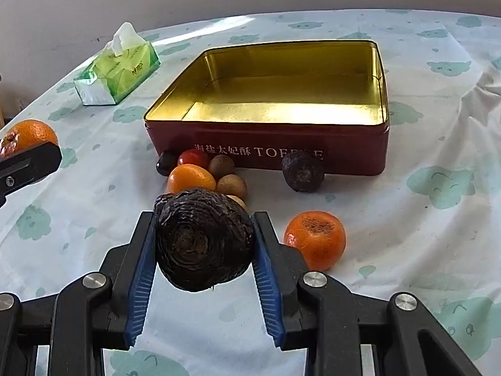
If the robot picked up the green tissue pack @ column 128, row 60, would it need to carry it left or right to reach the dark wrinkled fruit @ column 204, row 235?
right

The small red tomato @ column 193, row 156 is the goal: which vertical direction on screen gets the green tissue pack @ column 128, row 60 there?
down

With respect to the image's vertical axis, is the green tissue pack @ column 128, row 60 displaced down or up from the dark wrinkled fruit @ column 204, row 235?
up

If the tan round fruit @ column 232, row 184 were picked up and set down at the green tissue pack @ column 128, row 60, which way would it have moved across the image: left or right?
left

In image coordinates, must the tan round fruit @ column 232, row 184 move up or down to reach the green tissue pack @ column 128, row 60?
up

